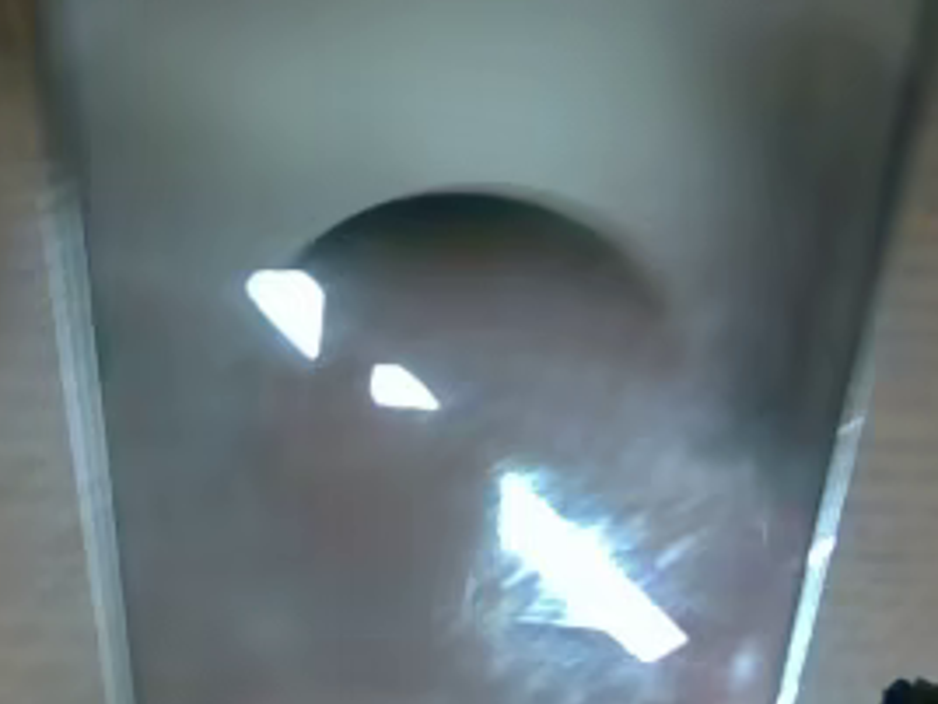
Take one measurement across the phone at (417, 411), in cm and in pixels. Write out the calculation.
True size ~ 8.3 cm
Endpoints: (75, 411), (855, 411)
Size in the image = 855 - 75 = 780 px
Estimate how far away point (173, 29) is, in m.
0.098
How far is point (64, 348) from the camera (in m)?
0.122
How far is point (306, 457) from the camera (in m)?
0.118
